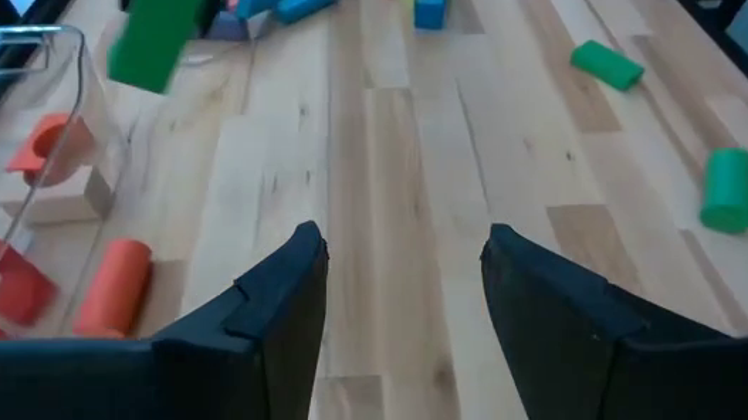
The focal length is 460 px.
If this photo were flipped upside down, would the cylinder at (x=108, y=311) appear above the green rectangular block at (x=598, y=58)?

yes

Would nudging the green rectangular block at (x=598, y=58) rightward in the camera's view give it more room from the cylinder at (x=108, y=311)?

yes

For someone opposite the camera, to bring the cylinder at (x=108, y=311) closer to the green rectangular block at (x=598, y=58), should I say move it to your left or right?

left

Consider two claims. First: the cylinder at (x=108, y=311) is farther from the lens than the green rectangular block at (x=598, y=58). Second: the green rectangular block at (x=598, y=58) is farther from the lens than the cylinder at (x=108, y=311). Which one is wrong, the second claim or the first claim?

the first claim

Which direction should the green rectangular block at (x=598, y=58) be pushed, toward the camera or away from the camera, so it ends up the same distance from the lens as the cylinder at (x=108, y=311)?

toward the camera

A graduated filter darkens the photo progressively toward its top edge. Which of the cylinder at (x=108, y=311) or the green rectangular block at (x=598, y=58) gets darkened more?

the green rectangular block

